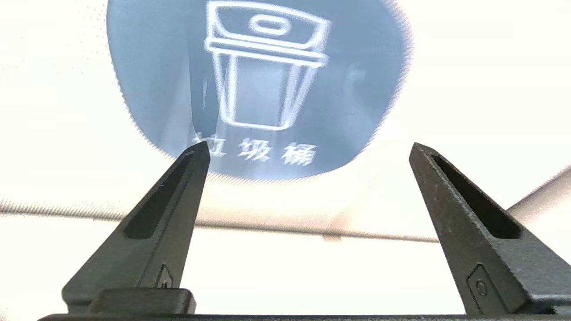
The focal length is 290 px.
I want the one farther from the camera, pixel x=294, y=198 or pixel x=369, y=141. pixel x=294, y=198
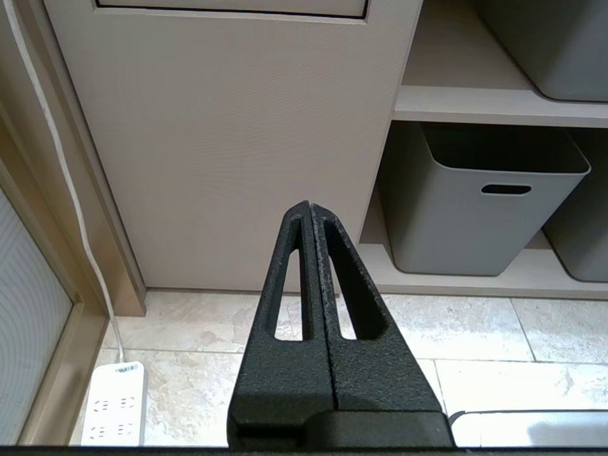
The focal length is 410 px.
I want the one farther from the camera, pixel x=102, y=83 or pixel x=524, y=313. pixel x=524, y=313
